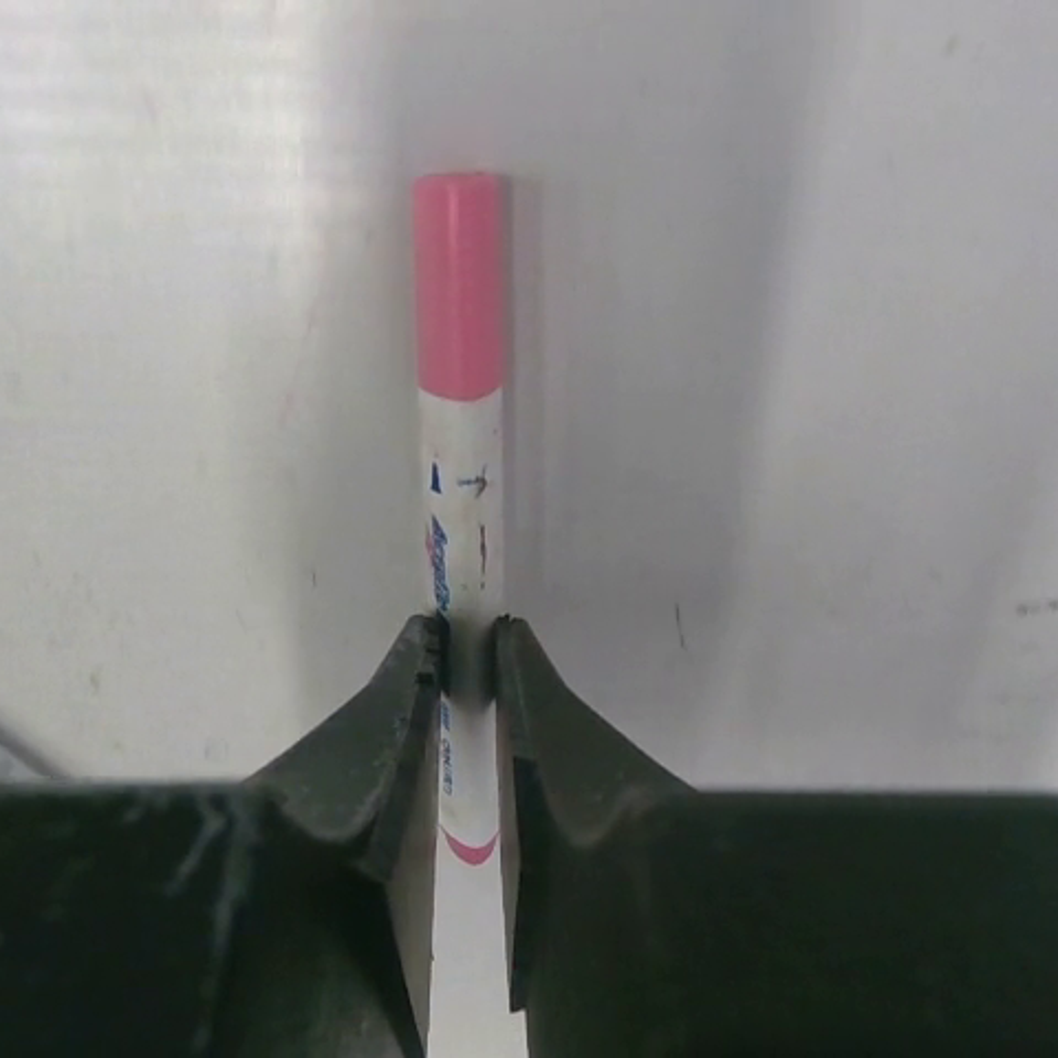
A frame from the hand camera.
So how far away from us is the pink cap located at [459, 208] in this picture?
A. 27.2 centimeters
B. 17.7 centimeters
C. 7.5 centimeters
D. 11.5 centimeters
D.
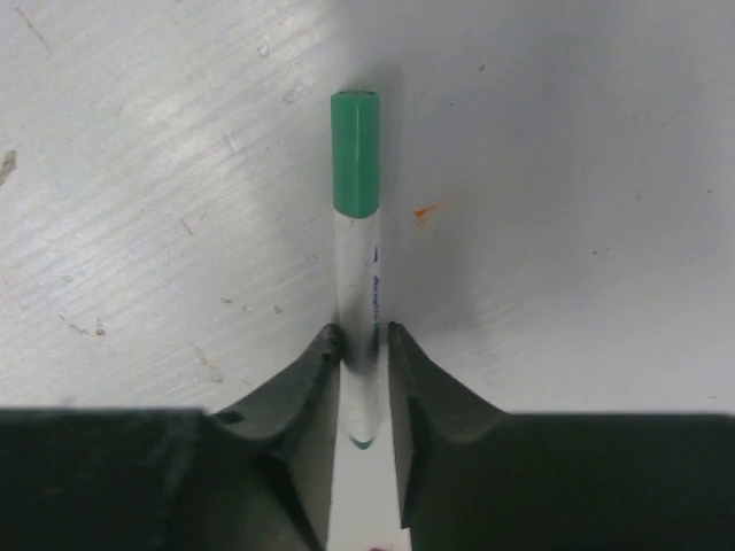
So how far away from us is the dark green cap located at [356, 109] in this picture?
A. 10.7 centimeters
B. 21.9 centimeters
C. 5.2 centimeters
A.
